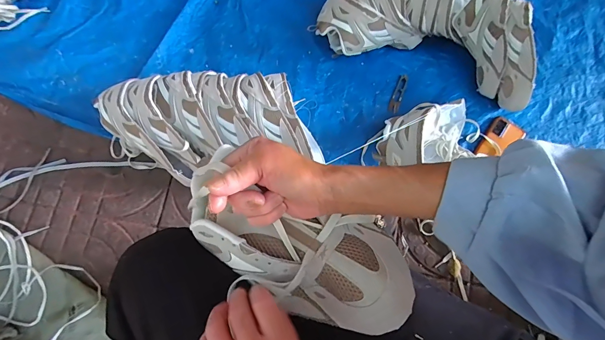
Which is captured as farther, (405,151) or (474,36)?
(474,36)

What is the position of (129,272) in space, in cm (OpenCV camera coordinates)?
(-15.6, 9.3, 29.6)

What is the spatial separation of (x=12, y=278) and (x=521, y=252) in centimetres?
81.3

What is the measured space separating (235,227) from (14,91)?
2.378 ft

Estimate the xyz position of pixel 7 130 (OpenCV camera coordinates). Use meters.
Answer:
(-0.630, -0.083, 0.698)

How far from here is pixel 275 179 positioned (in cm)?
25.9

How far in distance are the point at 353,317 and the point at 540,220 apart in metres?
0.173

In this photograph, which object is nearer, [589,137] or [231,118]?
[231,118]

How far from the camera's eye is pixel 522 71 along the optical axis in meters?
0.668

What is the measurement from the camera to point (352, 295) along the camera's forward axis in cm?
28.7

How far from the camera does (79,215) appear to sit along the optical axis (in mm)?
674

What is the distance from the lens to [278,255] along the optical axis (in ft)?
1.020

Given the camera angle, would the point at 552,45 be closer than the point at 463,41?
No

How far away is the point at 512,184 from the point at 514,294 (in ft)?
0.352

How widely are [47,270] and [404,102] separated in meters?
0.822

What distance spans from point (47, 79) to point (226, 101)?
46.4 centimetres

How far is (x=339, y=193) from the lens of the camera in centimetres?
26.1

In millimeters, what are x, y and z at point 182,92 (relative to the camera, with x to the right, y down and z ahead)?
(-216, -139, 588)

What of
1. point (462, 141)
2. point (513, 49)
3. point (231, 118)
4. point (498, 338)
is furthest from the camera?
point (462, 141)

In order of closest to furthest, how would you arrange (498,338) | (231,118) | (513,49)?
(498,338), (231,118), (513,49)

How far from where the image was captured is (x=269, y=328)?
0.240 metres

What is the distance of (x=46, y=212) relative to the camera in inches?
26.36

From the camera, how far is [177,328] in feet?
0.936
